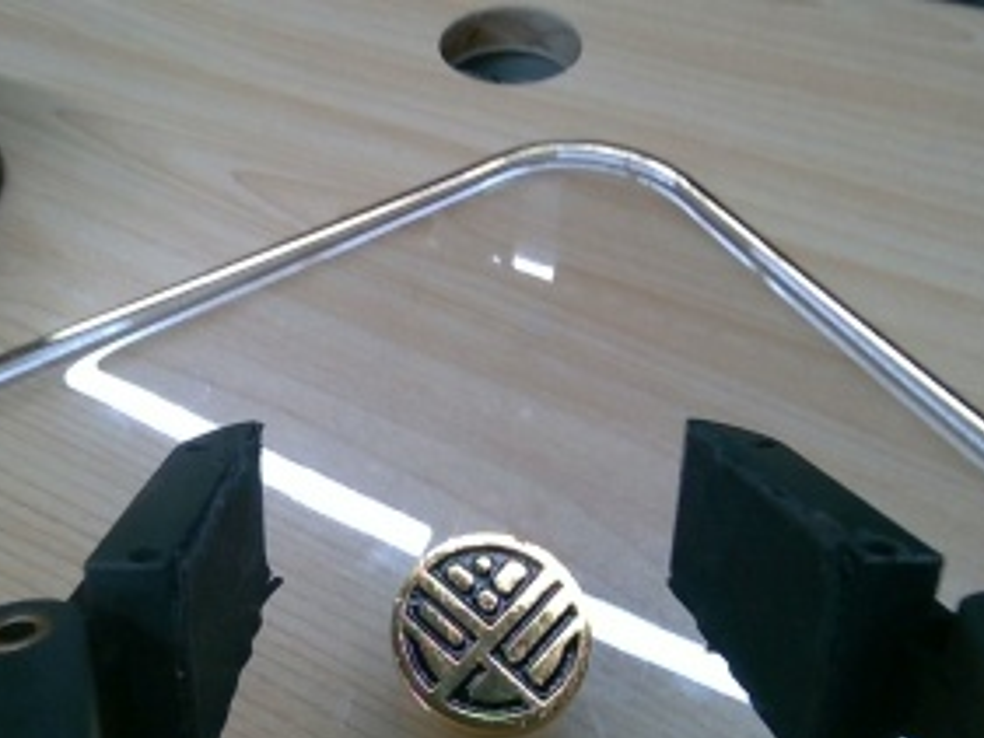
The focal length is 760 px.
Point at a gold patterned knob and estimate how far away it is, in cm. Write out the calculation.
Location: (492, 631)
Edges: (393, 612), (589, 651)
Apparent size = sqrt((589 - 393)**2 + (651 - 612)**2) = 200 px
Actual size ~ 3.3 cm
Distance from the camera = focal length * actual size / apparent size = 760 * 3.3 / 200 = 12.5 cm
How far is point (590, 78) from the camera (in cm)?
25.4
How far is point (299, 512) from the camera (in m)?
0.17
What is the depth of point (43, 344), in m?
0.20
